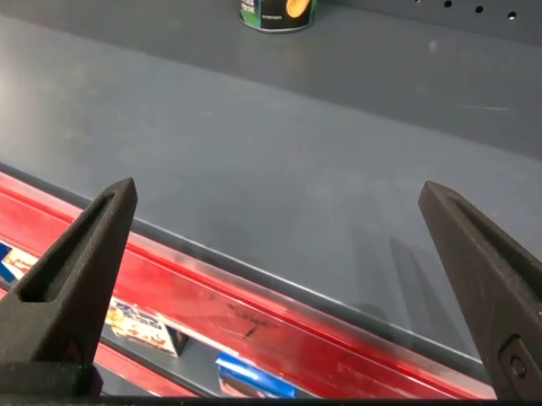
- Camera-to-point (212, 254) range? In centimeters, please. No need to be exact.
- 19 cm.
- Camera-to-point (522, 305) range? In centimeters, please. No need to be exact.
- 8 cm.
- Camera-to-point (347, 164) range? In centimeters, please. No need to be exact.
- 23 cm.
